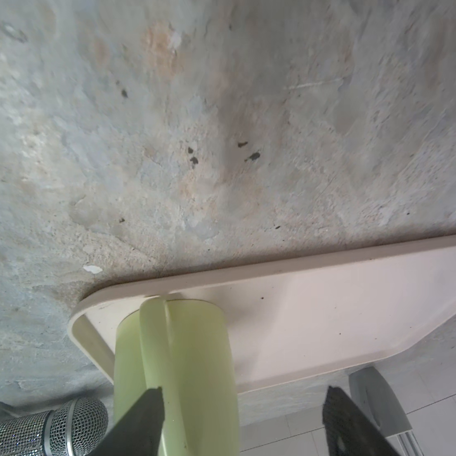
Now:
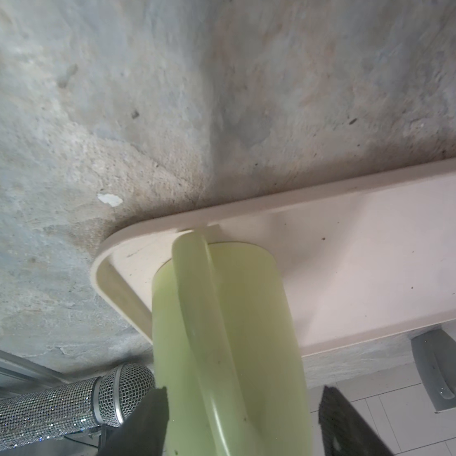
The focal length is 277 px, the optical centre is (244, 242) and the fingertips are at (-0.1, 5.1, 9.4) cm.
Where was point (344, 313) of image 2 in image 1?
[285, 353]
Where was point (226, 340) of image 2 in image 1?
[176, 377]
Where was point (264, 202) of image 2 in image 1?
[215, 275]
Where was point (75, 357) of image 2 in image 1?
[31, 391]
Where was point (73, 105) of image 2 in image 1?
[78, 214]
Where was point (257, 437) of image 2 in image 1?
out of view
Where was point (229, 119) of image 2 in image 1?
[189, 224]
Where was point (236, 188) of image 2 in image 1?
[193, 263]
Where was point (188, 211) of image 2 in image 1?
[154, 278]
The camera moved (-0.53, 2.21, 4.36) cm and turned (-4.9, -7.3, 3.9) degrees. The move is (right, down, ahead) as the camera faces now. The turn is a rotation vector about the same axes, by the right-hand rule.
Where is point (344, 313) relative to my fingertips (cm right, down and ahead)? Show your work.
Match in image 1: (285, 353)
Lens distortion: small
Corrected for the turn = (285, 353) rotated by (4.9, 7.3, -3.9) degrees = (327, 325)
Disparity in x = 327 - 344 = -17 px
Pixels from centre = 327 - 244 = 83 px
Depth = (focal length × move right - pixels from centre × move ahead) / disparity = (277 × (-0.53) - 83 × 4.36) / (-17) = (-146.81 - 361.88) / (-17) = -508.69 / (-17) = 29.9 cm
Right of the camera ≈ 10.8 cm
Down from the camera ≈ 7.2 cm
Offset = (right, down, depth) - fingertips = (10.8, 7.2, 29.9) - (-0.1, 5.1, 9.4) = (10.9, 2.1, 20.5) cm
Is that point where the fingertips would close? no
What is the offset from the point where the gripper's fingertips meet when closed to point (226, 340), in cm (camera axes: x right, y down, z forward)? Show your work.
Match in image 1: (176, 377)
Lens distortion: small, but non-square pixels can throw off triangulation
Depth ≈ 10.3 cm
Right of the camera ≈ -0.7 cm
Down from the camera ≈ 3.4 cm
Offset = (right, down, depth) - fingertips = (-0.7, 3.4, 10.3) - (-0.1, 5.1, 9.4) = (-0.6, -1.7, 0.9) cm
Is that point where the fingertips would close? no
